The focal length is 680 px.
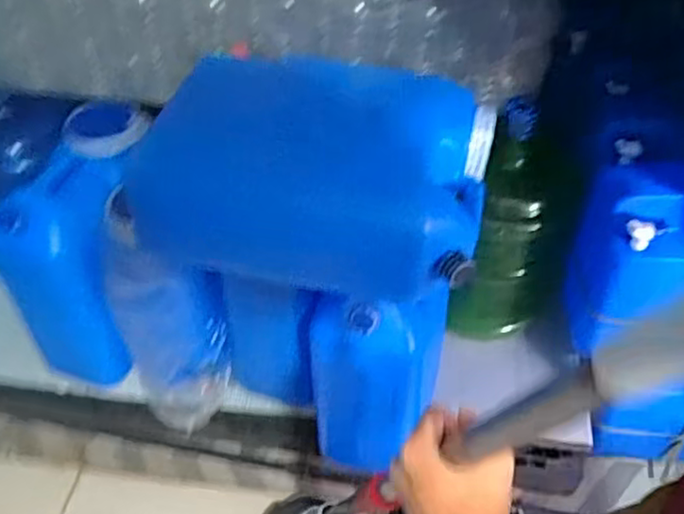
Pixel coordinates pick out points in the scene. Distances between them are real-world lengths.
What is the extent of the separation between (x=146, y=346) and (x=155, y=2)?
1.742 ft

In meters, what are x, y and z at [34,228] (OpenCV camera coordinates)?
(-0.446, -0.042, 0.990)

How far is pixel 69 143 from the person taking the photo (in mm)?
1098

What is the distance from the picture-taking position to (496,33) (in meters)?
0.970

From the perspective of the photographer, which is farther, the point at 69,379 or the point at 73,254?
the point at 69,379

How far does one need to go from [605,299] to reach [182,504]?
84.7 centimetres

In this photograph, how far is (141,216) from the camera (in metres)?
0.948

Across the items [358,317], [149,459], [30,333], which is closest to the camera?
[358,317]

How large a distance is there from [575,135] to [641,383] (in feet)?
1.404

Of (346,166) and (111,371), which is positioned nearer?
(346,166)

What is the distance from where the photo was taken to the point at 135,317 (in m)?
1.078

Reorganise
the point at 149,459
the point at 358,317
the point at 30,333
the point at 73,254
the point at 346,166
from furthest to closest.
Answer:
the point at 149,459
the point at 30,333
the point at 73,254
the point at 358,317
the point at 346,166

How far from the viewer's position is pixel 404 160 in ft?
2.675

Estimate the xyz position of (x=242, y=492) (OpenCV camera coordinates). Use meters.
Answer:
(-0.190, 0.450, 1.304)

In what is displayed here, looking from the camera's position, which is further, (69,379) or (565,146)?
(69,379)

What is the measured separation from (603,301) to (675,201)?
0.185 metres

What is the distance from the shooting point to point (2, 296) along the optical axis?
110.8 centimetres

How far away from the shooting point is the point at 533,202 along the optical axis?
1068 mm

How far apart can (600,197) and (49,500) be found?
44.29 inches

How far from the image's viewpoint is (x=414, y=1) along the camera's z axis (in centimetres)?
92.8

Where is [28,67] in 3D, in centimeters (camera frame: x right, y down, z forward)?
(-47.2, -28.5, 102.8)

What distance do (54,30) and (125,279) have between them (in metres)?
0.377

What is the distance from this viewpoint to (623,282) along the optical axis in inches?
40.03
